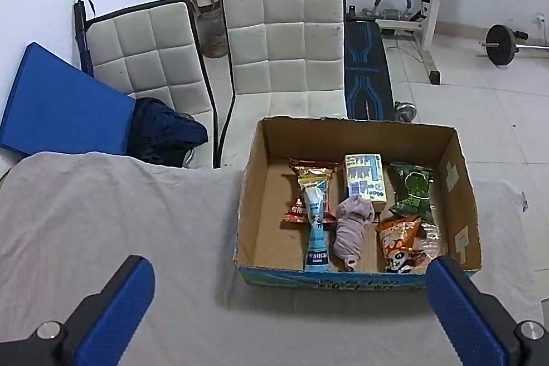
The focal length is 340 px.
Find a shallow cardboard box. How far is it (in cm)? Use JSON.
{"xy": [254, 204], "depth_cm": 54.8}
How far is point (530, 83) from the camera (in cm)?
188.6
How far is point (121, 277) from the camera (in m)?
0.095
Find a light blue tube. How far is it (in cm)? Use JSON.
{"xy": [317, 234], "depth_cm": 50.5}
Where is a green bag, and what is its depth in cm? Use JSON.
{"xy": [409, 190], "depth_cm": 53.5}
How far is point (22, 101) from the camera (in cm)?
68.3
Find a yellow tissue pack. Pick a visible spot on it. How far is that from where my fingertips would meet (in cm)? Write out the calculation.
Where the fingertips would meet: at (284, 245), depth ≈ 13.1 cm
Yellow tissue pack: at (364, 176), depth ≈ 56.1 cm
Ahead = object depth - fingertip depth = 56.1 - 13.1 = 43.0 cm
Right of the fingertips ≈ 13.4 cm
Down from the fingertips ≈ -0.2 cm
Straight-line distance = √(ahead² + right² + down²) = √(43.0² + 13.4² + (-0.2)²) = 45.0 cm
